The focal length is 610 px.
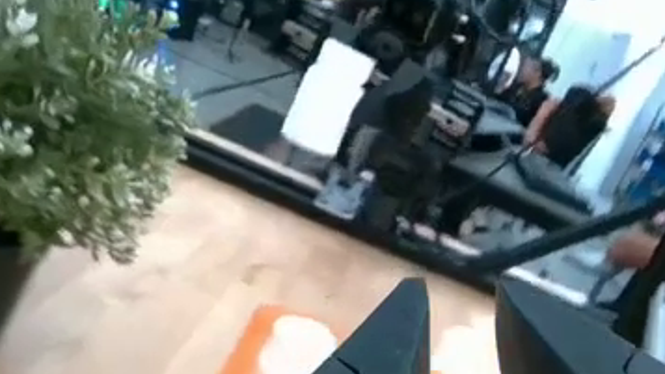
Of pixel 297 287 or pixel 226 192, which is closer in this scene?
pixel 297 287

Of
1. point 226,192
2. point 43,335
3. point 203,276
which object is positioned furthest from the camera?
point 226,192

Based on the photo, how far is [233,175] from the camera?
30.38 inches

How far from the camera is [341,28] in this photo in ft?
1.50

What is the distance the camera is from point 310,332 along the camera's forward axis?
34.9 cm

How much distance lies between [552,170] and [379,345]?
1351 mm

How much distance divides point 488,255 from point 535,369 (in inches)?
27.87

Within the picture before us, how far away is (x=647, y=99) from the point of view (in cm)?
406.2

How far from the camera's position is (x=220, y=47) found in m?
5.42

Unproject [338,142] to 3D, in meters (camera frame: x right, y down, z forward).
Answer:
(0.005, -0.029, 0.400)

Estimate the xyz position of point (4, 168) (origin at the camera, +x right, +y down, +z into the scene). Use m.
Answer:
(-0.134, -0.008, 0.265)

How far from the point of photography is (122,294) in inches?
17.94

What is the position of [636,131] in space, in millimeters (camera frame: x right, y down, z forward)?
(2180, -402, 4109)

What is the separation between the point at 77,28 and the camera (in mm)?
290

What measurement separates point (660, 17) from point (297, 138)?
15.221ft

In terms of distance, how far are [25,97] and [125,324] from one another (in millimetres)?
191

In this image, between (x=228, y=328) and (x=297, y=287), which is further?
(x=297, y=287)

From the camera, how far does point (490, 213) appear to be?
1250 millimetres

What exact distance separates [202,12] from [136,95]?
5.24 metres

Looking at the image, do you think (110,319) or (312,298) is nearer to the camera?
(110,319)

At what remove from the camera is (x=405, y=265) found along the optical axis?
2.414 feet

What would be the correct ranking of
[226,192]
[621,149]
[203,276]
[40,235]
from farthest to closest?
[621,149], [226,192], [203,276], [40,235]

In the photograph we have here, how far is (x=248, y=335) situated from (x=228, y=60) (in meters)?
5.21
